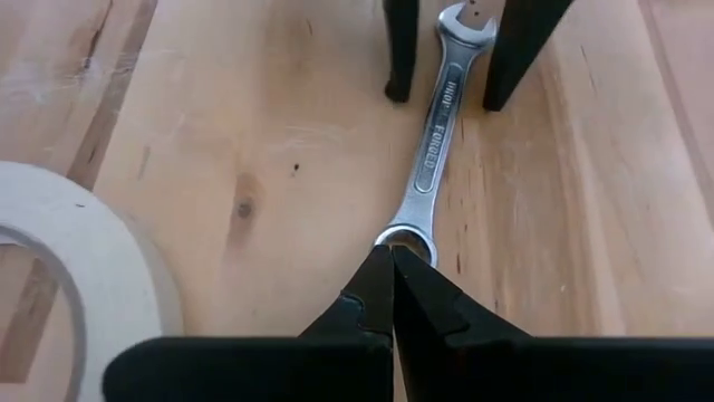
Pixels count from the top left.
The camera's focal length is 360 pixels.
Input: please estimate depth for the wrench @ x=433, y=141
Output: Approx. 130 millimeters.
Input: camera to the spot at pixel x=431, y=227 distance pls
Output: Approx. 119 millimeters.
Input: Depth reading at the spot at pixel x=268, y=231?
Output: Approx. 123 millimeters.
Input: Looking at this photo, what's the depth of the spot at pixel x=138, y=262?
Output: Approx. 107 millimeters.
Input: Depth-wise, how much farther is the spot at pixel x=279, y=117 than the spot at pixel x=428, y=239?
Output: Approx. 20 millimeters.
